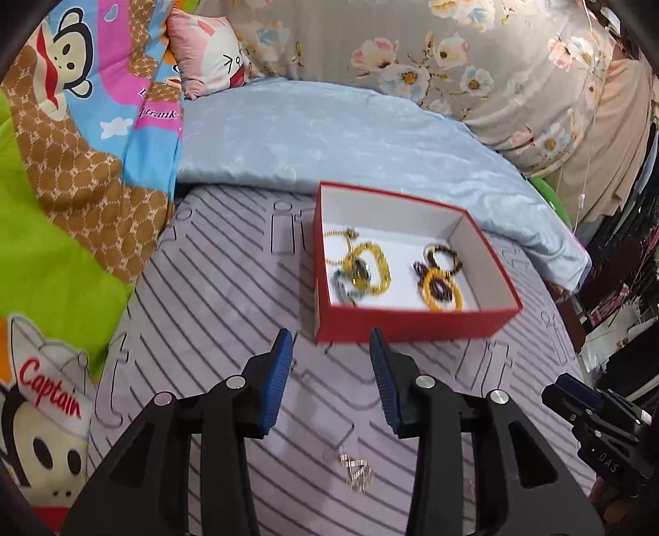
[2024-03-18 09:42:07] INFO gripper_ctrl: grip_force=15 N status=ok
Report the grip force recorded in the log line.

15 N

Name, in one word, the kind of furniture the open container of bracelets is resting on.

Bed

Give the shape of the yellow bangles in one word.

Round

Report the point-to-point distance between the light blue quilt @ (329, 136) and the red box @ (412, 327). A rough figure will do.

0.43 m

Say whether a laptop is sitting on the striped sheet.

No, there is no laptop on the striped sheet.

